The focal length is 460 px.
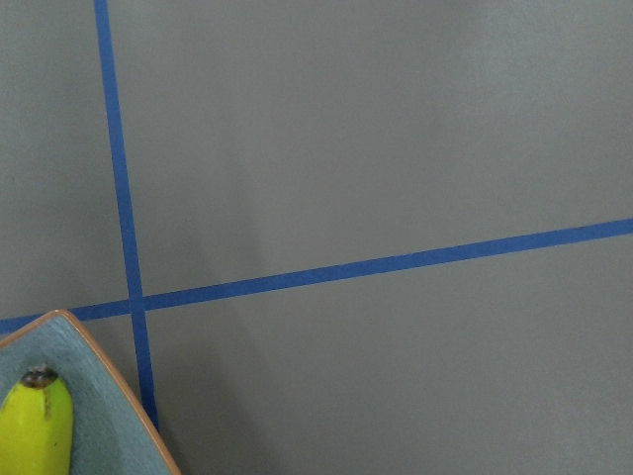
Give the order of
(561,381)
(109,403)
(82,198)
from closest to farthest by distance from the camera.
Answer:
(109,403)
(561,381)
(82,198)

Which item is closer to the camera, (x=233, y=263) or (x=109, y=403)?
(x=109, y=403)

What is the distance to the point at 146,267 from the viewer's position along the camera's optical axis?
325 millimetres

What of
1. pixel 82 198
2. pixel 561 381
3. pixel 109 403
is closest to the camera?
pixel 109 403

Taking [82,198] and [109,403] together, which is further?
[82,198]

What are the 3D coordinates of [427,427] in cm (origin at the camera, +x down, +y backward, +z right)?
(12.6, -30.7, 7.4)

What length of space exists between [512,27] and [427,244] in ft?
0.54

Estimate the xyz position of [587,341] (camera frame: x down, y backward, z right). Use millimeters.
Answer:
(68, -304, 180)

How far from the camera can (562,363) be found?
0.30 meters

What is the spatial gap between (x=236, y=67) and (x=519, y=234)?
0.23 m

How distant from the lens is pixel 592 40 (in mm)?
317

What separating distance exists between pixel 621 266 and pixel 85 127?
387 mm

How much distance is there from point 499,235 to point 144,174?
0.25 meters

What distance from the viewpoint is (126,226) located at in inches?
12.92

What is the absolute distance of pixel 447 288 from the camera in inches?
12.27

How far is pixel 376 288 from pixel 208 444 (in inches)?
6.19

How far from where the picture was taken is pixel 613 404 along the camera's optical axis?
30.0 cm

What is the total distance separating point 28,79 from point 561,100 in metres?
0.39

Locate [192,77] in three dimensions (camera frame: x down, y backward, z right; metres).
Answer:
(-0.117, -0.332, -0.090)

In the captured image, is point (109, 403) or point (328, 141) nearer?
point (109, 403)

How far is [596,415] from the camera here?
30.0cm

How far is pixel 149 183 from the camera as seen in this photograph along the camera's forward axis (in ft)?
1.08

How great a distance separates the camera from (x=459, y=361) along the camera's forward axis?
0.31 metres
